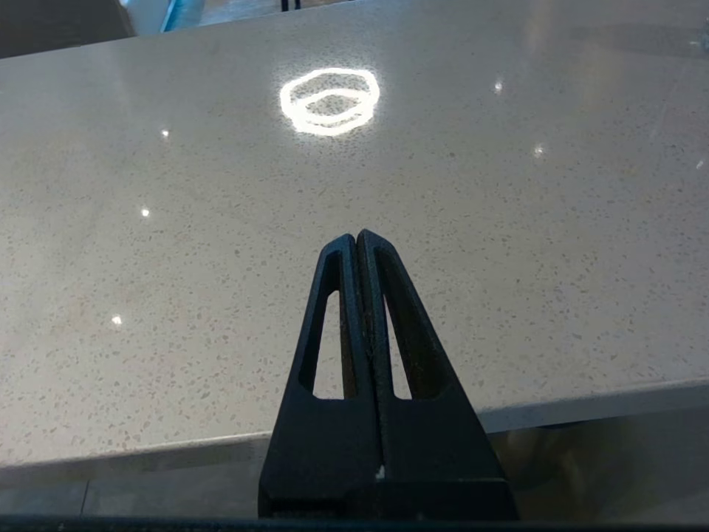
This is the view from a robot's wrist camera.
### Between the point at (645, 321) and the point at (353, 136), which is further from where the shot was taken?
point at (353, 136)

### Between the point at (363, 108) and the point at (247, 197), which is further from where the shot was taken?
point at (363, 108)

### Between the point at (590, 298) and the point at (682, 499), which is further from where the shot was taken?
point at (682, 499)

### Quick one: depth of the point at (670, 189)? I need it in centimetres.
38

